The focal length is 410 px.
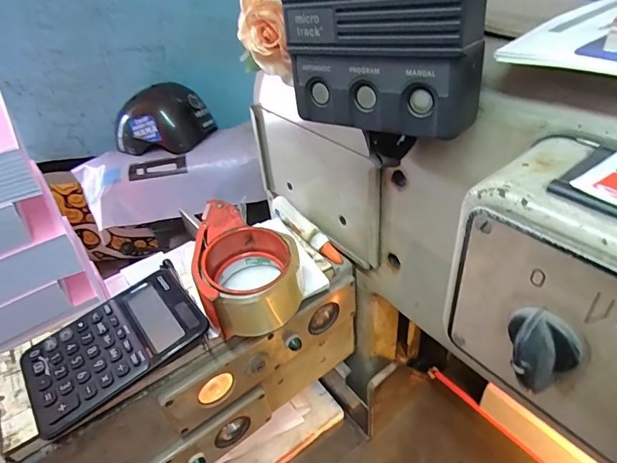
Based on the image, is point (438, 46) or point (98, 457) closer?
point (438, 46)

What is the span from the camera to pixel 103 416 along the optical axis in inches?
13.74

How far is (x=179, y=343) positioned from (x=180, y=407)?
0.075 m

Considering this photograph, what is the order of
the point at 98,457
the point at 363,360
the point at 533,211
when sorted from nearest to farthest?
the point at 533,211 < the point at 98,457 < the point at 363,360

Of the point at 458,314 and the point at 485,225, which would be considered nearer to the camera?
the point at 485,225

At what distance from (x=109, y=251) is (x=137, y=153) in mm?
409

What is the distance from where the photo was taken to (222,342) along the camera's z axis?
1.312 ft

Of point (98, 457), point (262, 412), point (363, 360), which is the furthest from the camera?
point (363, 360)

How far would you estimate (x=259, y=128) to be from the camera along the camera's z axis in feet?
1.662

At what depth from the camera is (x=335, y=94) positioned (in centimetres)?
28.2

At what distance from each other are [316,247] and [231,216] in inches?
4.26

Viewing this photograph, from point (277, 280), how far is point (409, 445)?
1.207 feet

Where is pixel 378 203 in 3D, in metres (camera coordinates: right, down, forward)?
(0.065, -0.026, 0.388)

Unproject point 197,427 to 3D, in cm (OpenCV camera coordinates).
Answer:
(-11.4, 20.0, 42.3)

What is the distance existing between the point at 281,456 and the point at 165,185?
0.671m

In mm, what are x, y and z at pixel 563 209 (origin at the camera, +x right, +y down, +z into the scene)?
(109, -9, 176)

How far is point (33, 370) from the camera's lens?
0.356 meters

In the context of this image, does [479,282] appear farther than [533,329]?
Yes

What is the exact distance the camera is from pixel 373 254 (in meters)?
0.429

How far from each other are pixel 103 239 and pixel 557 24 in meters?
1.242

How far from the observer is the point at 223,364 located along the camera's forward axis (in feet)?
1.306

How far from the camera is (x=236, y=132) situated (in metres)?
1.001

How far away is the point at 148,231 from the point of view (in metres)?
1.240
